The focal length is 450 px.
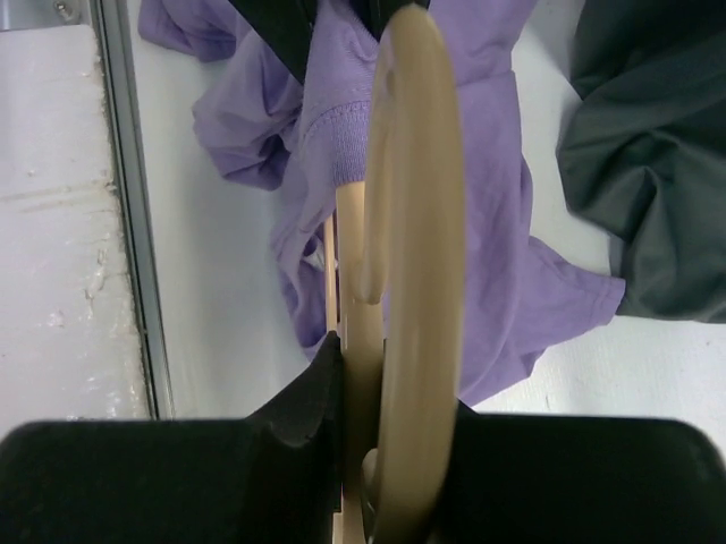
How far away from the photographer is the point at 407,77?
0.203 feet

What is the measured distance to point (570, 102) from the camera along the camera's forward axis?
0.370 meters

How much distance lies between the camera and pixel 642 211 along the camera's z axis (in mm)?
334

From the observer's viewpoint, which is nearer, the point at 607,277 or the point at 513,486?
the point at 513,486

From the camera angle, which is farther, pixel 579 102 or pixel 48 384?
pixel 579 102

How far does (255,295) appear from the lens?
32.6 cm

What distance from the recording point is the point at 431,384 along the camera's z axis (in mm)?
57

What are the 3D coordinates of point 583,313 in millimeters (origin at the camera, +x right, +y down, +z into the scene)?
(159, 28, 328)

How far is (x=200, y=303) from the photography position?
0.322 metres

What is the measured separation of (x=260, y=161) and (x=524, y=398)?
10.37 inches

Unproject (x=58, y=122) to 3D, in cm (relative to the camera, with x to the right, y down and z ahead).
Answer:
(-22.6, -11.1, 32.1)

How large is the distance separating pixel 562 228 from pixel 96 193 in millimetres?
353

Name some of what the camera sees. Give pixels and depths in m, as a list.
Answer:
- collar (353,145): 0.113 m

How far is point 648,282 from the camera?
34.0cm

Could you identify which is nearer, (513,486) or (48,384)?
(513,486)

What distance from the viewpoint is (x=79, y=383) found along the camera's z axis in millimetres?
301

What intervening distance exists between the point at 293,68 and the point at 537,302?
0.253 m

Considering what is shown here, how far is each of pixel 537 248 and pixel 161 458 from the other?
322 mm
